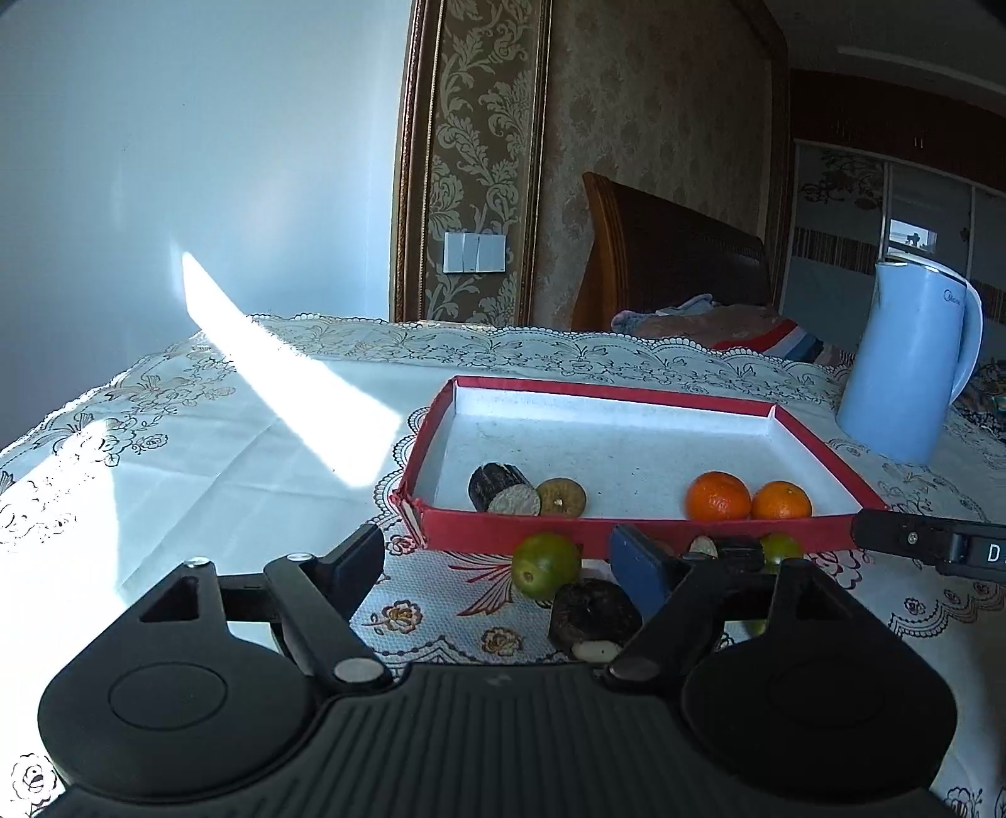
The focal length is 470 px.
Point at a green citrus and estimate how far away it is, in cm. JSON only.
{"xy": [545, 565], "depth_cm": 20.5}
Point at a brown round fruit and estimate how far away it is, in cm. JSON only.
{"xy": [561, 497], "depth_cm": 25.7}
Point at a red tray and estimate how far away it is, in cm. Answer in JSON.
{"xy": [479, 533], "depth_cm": 22.8}
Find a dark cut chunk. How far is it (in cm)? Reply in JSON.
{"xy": [497, 486], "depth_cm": 24.3}
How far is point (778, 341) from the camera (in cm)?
151.4
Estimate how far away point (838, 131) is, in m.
2.306
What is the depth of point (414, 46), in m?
0.697
